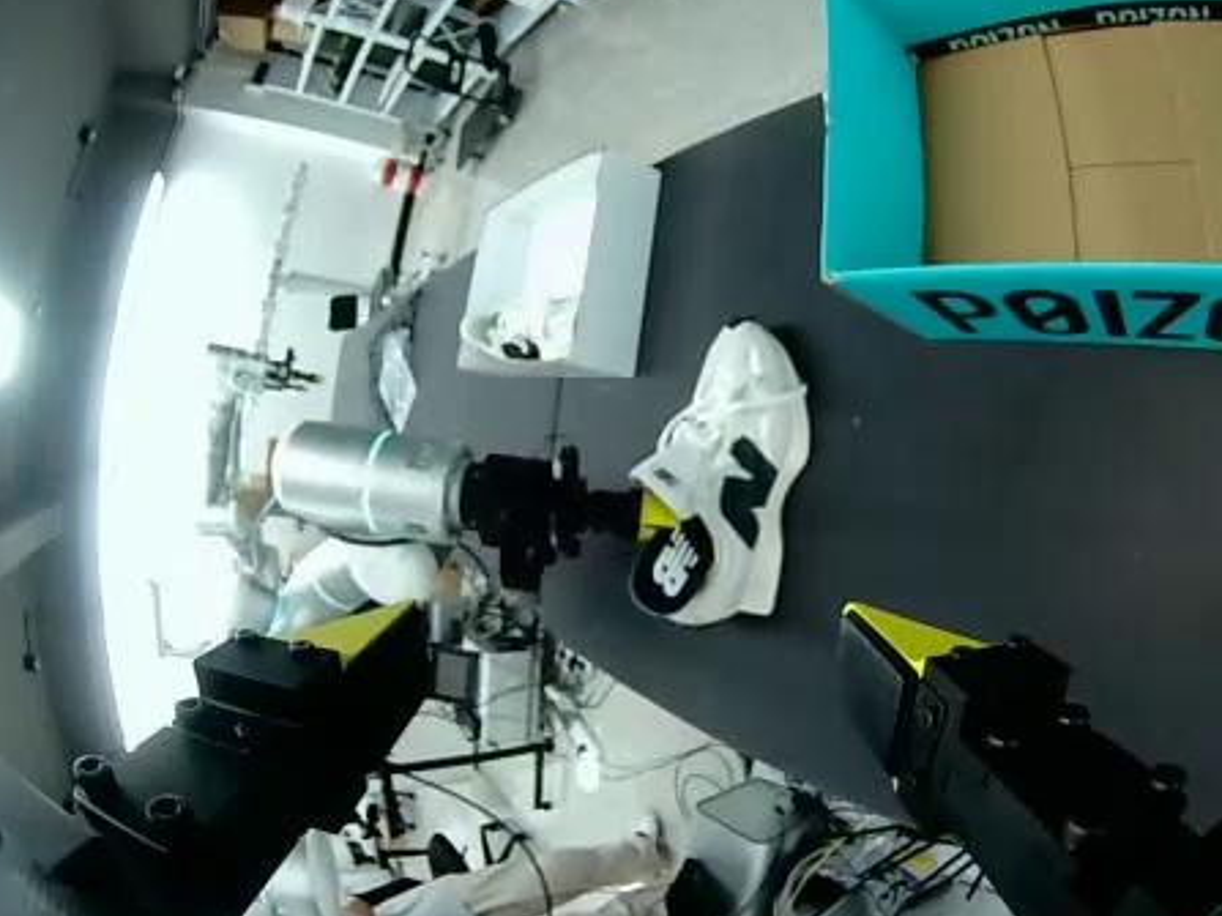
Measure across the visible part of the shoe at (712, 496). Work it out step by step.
Actual span: about 28.2 cm
Endpoints: (684, 621), (752, 322)
Span in the image = sqrt((752 - 684)^2 + (621 - 322)^2) = 307 px
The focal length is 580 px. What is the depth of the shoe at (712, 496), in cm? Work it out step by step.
Depth = focal length * actual span / span in the image = 580 * 28.2 / 307 = 53.3 cm
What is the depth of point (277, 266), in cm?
355.3
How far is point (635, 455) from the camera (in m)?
0.722
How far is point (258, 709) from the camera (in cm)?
6.6
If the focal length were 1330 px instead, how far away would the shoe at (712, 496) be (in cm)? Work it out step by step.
Depth = focal length * actual span / span in the image = 1330 * 28.2 / 307 = 122.2 cm
